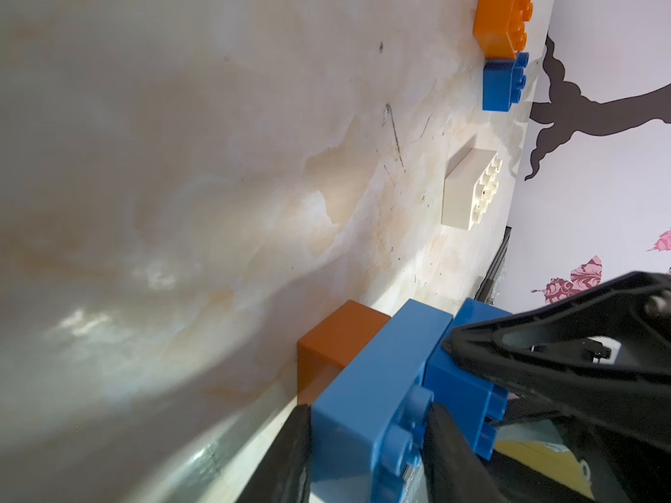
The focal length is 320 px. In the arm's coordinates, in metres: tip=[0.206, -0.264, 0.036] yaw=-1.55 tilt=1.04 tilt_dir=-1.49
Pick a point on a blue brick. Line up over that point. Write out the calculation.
Blue brick: pixel (363, 400)
Spot straight below the gripper: (310, 394)
Error right in the image ≈ -0.007 m, after correcting for the viewing angle (in raw pixels, the point is right of the landing spot)
Error up in the image ≈ 0.018 m
Image right, in the arm's axes = (cos(yaw), sin(yaw)) = (cos(-1.55), sin(-1.55)) = (0.021, -1.000)
Image up, in the arm's axes = (-sin(yaw), cos(yaw)) = (1.000, 0.021)
Move = error right · image right + error up · image up = -0.007 · (0.021, -1.000) + 0.018 · (1.000, 0.021) = (0.018, 0.007) m
New position = tip + move = (0.206, -0.264) + (0.018, 0.007) = (0.224, -0.257) m
Distance to move = √(0.018² + 0.007²) = 0.019 m
Lined up before moving (within 0.02 m)? 0.019 < 0.02, so yes
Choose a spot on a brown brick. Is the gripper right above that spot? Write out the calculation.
Brown brick: pixel (340, 345)
Spot straight below the gripper: (310, 394)
Error right in the image ≈ 0.007 m
Error up in the image ≈ 0.017 m
Image right, in the arm's axes = (cos(yaw), sin(yaw)) = (cos(-1.55), sin(-1.55)) = (0.021, -1.000)
Image up, in the arm's axes = (-sin(yaw), cos(yaw)) = (1.000, 0.021)
Move = error right · image right + error up · image up = 0.007 · (0.021, -1.000) + 0.017 · (1.000, 0.021) = (0.017, -0.007) m
New position = tip + move = (0.206, -0.264) + (0.017, -0.007) = (0.223, -0.271) m
Distance to move = √(0.017² + (-0.007)²) = 0.018 m
Lined up (within 0.02 m)? 0.018 < 0.02, so yes
